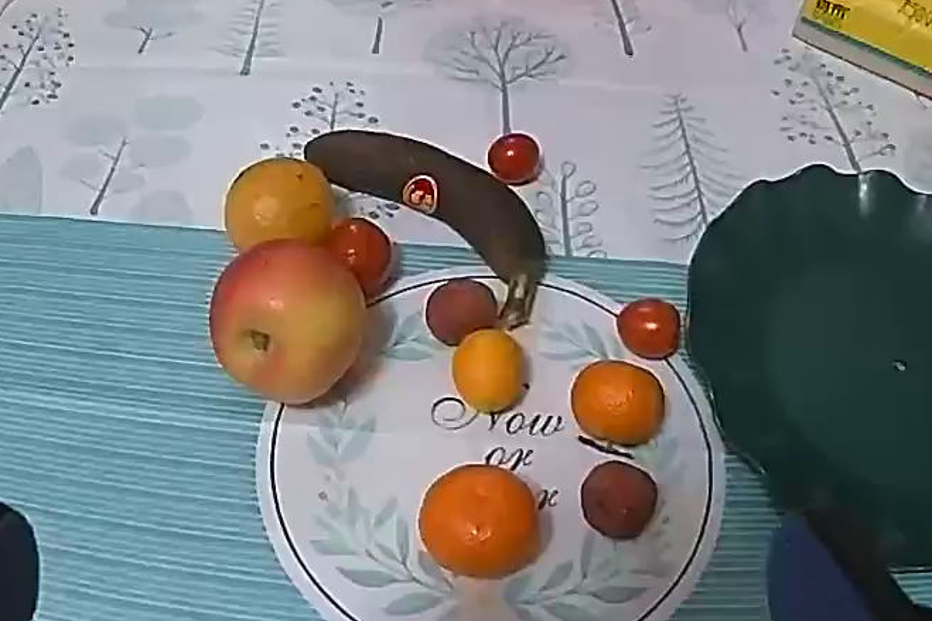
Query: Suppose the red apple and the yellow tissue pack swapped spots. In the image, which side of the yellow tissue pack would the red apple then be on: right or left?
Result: right
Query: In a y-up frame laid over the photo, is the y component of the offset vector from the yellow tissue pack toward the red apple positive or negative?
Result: negative
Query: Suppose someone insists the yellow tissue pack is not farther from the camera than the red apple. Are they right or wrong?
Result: wrong
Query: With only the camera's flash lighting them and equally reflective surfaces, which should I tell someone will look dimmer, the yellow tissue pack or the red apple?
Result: the yellow tissue pack
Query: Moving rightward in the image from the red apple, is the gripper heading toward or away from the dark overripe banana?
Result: toward
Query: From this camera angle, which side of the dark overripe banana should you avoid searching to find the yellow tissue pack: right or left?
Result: left
